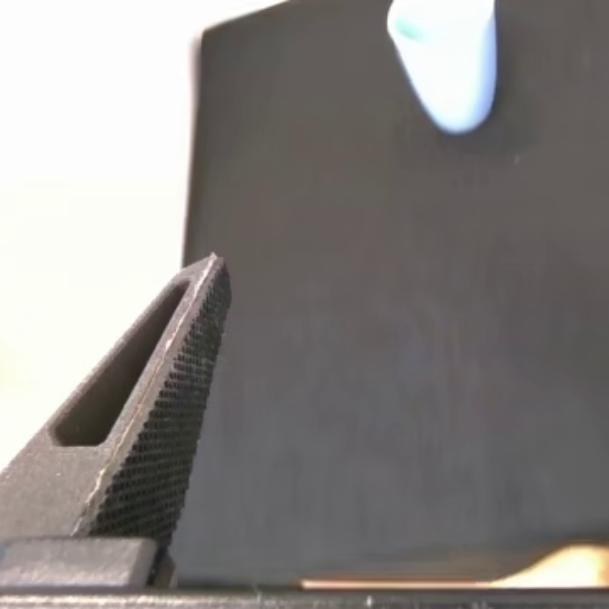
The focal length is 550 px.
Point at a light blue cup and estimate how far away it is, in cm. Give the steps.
Position in the image: (449, 68)
Edge pixels: (403, 66), (494, 66)
Size in pixels = 494 - 403 = 91 px
Actual size ≈ 7.2 cm
Depth = focal length * actual size / size in pixels = 550 * 7.2 / 91 = 43.5 cm
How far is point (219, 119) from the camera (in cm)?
57.9
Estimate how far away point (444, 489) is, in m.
0.343
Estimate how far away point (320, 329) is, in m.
0.421
